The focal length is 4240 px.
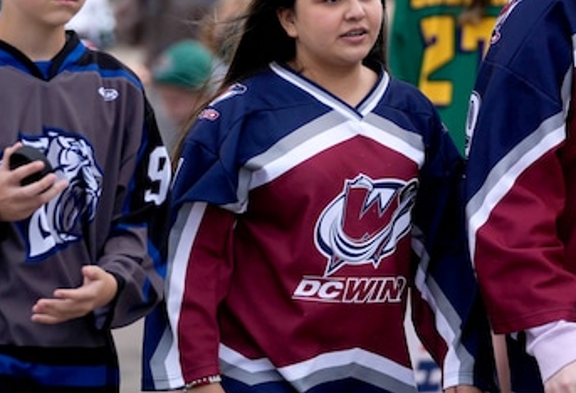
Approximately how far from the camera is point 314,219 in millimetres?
8596

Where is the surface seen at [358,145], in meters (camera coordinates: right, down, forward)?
(0.14, -0.11, 8.71)

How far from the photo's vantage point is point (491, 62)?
8621mm

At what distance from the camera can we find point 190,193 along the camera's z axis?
856cm

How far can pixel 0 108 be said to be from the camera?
9.03 meters

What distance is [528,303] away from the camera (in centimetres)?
824

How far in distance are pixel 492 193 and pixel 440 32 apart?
4255mm

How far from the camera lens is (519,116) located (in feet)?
27.6

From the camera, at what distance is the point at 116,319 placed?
9.09m

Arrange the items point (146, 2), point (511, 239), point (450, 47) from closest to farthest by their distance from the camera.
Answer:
point (511, 239) → point (450, 47) → point (146, 2)

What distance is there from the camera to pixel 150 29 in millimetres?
17647

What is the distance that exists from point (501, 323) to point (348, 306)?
0.45m

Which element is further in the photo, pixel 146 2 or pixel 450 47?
pixel 146 2

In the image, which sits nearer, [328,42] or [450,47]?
[328,42]

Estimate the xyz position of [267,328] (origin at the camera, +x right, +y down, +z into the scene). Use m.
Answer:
(-0.04, 0.27, 8.65)

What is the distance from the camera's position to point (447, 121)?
41.4ft

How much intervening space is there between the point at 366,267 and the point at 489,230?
401 millimetres

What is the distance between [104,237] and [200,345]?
837mm

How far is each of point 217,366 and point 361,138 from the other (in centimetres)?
58

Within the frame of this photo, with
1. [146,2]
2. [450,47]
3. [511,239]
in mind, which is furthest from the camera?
[146,2]

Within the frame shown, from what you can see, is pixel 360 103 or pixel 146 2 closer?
pixel 360 103

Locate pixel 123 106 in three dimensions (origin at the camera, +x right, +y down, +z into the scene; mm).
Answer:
(-362, -198, 9334)

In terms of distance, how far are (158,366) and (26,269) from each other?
52 centimetres
